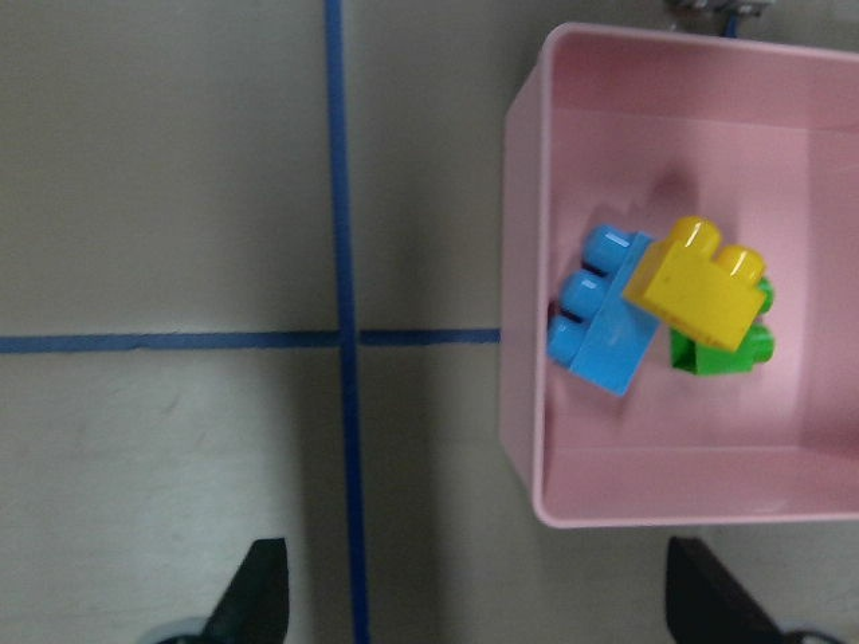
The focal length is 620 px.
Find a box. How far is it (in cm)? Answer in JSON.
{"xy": [524, 270], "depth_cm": 33.1}
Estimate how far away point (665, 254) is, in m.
0.34
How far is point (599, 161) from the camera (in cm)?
39.6
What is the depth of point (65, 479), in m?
0.37
